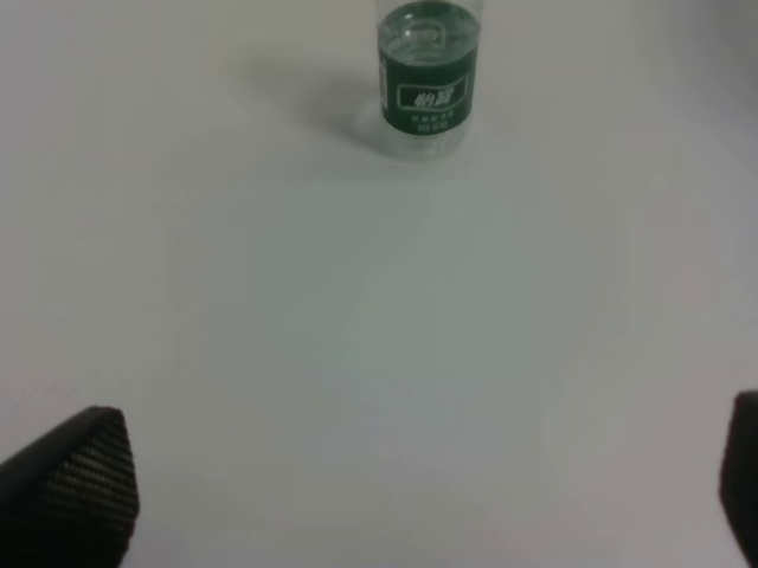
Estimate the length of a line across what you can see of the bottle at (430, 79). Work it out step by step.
True size ≈ 5.6 cm
Edges: (380, 79), (474, 79)
Size in pixels = 474 − 380 = 94 px
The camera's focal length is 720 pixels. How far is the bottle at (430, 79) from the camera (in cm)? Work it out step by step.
Depth = focal length × true size / size in pixels = 720 × 5.6 / 94 = 42.9 cm
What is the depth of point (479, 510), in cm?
32.8
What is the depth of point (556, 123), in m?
0.490
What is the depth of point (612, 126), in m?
0.488
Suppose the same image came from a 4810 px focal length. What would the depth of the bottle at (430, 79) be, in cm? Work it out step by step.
Depth = focal length × true size / size in pixels = 4810 × 5.6 / 94 = 286.6 cm
